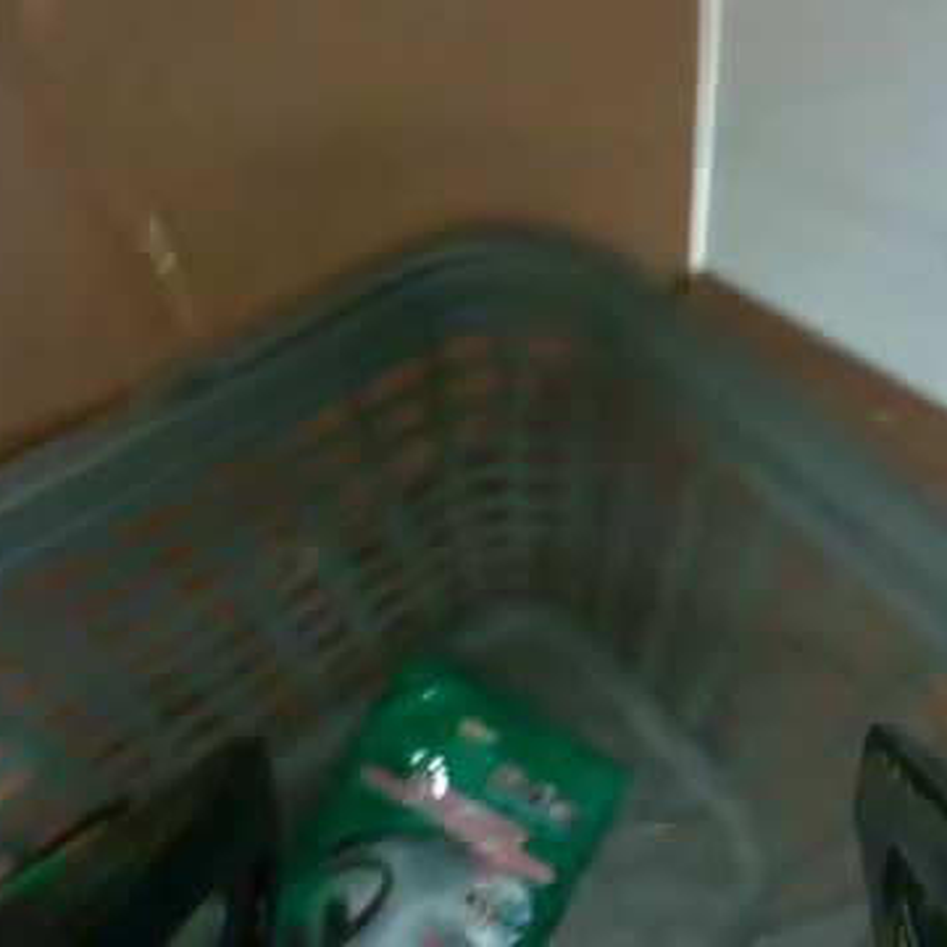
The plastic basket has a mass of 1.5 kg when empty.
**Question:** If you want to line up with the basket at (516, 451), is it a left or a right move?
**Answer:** left

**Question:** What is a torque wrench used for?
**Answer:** It is used to tighten a bolt or nut to a specific torque.

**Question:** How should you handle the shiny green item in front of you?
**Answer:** Grip it gently around its middle so the packaging doesn't tear or get crushed.

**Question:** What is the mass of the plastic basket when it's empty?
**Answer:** The empty basket has a mass of 1.5 kg.

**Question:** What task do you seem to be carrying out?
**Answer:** Picking or placing a packet

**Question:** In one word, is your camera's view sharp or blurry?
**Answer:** Blurry

